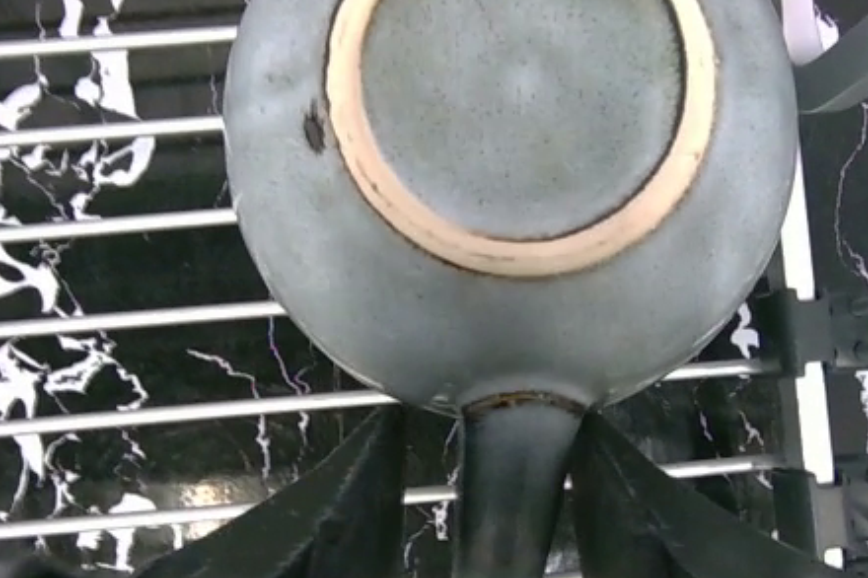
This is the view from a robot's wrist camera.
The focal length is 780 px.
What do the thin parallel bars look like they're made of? Shiny metal
In this picture, how far from the camera is the spot at pixel (507, 123), in inches? Roughly is fine. Leave out the unit. 4
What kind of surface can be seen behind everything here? It is a black surface with white marble-like veins, seen behind a row of thin metal bars.
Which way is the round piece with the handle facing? Its underside is facing the camera, showing the ring on its base.
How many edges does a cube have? A cube has twelve edges.
